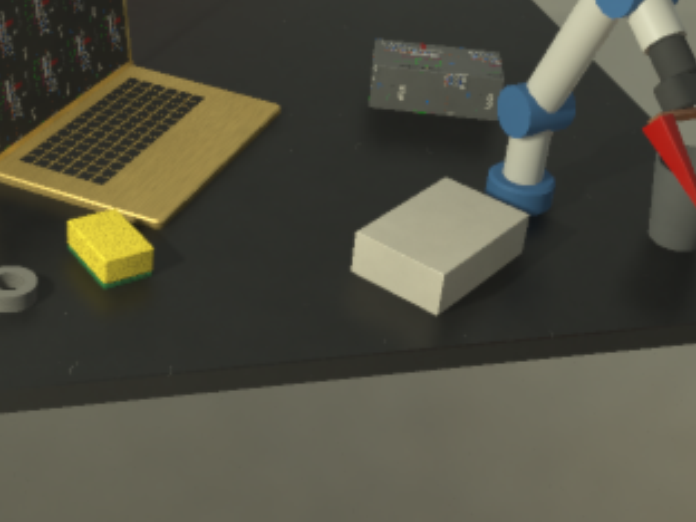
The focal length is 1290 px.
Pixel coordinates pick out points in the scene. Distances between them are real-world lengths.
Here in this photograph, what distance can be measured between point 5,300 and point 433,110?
0.694 metres

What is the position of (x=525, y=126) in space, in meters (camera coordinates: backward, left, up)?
(-1.469, -0.204, 0.155)

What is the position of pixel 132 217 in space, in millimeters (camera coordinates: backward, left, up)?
(-1430, 238, 49)

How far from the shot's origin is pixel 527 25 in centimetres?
204.0

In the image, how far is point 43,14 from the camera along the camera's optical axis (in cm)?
152.2

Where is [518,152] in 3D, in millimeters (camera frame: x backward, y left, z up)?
(-1510, -201, 128)

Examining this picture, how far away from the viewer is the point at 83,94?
1640mm

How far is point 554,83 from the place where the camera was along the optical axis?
1.433 metres

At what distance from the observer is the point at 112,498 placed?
232.4 cm

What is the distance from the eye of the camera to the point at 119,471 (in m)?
2.381

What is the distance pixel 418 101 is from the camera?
1.729 meters

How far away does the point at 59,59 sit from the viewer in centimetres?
157.1

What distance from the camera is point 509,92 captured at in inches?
58.27
